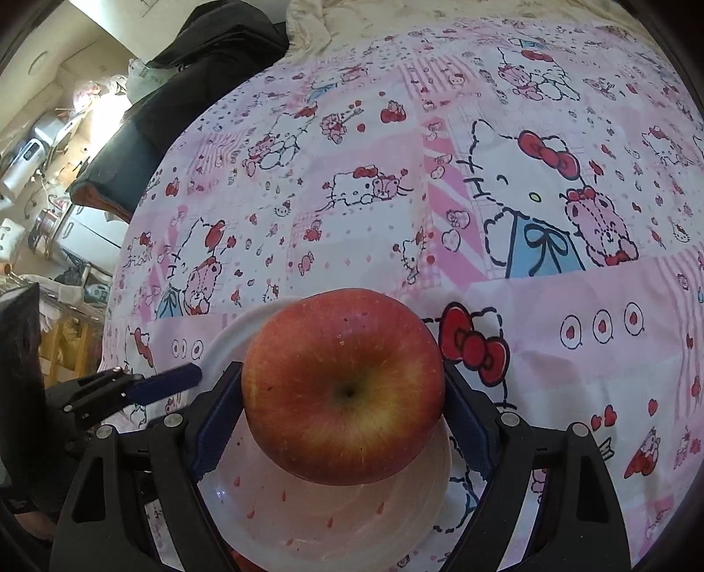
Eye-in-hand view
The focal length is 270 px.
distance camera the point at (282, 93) approx. 0.397 m
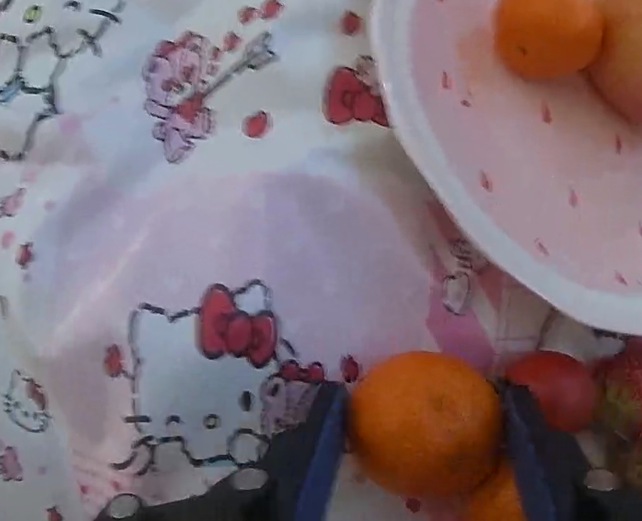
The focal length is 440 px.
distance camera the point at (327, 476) approx. 0.088 m
